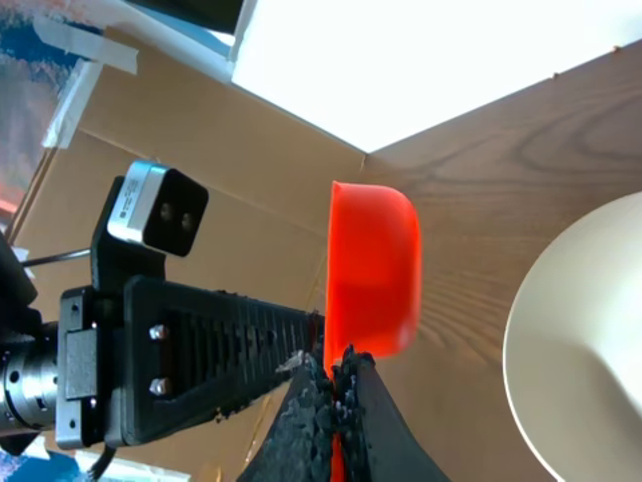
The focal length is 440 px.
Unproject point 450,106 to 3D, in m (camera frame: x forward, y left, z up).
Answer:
(0.678, -0.203, 0.211)

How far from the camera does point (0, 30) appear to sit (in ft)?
2.66

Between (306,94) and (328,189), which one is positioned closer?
(306,94)

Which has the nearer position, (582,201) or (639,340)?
(639,340)

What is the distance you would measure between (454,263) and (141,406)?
45.7 centimetres

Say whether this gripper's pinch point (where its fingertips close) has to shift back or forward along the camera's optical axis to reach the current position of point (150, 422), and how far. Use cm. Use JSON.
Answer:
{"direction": "forward", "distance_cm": 7.0}

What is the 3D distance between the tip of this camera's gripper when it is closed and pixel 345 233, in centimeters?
4.0

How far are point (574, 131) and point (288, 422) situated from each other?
488mm

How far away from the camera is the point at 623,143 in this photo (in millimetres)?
389

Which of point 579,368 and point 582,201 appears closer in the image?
point 579,368

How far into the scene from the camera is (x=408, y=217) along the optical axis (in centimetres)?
11.4

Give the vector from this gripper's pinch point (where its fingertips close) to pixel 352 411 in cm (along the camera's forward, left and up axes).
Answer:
(-2.2, -0.5, 0.6)

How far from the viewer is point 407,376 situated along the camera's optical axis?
54.7 cm

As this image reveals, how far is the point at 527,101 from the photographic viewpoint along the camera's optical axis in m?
0.54

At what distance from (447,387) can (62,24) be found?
0.94 m

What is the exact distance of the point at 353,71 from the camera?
2.281 ft

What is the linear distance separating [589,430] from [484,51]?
436mm

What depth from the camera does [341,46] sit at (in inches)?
25.10

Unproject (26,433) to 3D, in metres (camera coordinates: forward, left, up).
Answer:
(0.230, 0.157, -0.102)

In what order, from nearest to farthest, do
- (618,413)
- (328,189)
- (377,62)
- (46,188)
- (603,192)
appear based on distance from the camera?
1. (618,413)
2. (603,192)
3. (377,62)
4. (46,188)
5. (328,189)

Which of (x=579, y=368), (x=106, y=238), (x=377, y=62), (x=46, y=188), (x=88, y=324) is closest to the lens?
(x=88, y=324)

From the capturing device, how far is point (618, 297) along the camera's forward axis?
0.28 metres

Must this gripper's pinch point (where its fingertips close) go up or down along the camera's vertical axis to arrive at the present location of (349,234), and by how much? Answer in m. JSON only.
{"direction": "up", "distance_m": 0.036}

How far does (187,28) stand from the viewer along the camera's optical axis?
0.89 m

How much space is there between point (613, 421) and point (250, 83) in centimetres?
84.2

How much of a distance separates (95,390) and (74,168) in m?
0.81

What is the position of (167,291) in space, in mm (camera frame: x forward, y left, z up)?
(180, 63, -21)
